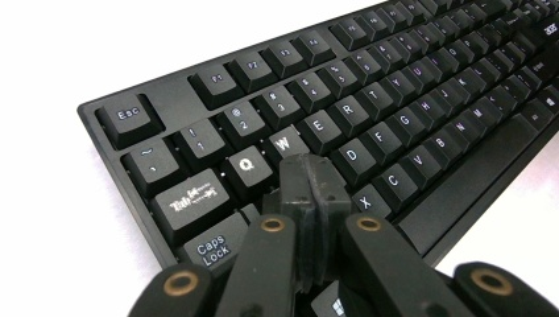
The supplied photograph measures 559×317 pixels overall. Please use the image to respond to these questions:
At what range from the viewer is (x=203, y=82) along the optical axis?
0.12m

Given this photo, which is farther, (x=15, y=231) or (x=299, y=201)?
(x=15, y=231)

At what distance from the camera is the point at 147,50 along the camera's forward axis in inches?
5.86

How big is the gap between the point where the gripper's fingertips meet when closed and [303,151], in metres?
0.01

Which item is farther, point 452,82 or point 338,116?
point 452,82

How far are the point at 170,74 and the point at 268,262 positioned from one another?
97 millimetres

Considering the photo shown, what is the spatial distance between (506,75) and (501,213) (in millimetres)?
95

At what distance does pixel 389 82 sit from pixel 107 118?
130mm

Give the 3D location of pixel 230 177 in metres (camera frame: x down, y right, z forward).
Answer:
(0.007, -0.019, 0.109)

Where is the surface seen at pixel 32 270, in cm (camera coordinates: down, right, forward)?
(3.8, -8.3, 9.6)

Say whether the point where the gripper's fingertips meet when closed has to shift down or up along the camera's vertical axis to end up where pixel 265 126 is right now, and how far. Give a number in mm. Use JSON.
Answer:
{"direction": "up", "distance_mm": 21}

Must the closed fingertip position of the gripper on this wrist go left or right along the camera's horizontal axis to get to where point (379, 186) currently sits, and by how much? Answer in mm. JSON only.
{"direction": "right", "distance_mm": 32}

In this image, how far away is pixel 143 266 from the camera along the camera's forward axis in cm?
10.4

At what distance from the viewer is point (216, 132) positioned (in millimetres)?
112

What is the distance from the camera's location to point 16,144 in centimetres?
11.3

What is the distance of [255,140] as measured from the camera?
0.12 meters

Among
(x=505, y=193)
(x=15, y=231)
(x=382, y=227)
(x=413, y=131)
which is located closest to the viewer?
(x=382, y=227)

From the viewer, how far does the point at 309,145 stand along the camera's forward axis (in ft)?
0.41

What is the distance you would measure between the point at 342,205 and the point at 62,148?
0.12m

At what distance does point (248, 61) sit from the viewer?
0.13 metres

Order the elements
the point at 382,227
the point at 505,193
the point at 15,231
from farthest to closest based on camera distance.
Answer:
the point at 505,193
the point at 15,231
the point at 382,227

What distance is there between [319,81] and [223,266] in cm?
9.1

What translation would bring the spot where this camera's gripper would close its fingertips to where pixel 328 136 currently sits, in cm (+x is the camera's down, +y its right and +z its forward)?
(-1.7, 1.2, 1.0)

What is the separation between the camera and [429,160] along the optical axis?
0.13 meters

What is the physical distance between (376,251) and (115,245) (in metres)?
0.09

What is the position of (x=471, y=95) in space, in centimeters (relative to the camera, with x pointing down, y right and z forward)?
(-3.6, 10.8, 16.1)

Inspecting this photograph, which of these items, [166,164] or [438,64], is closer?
[166,164]
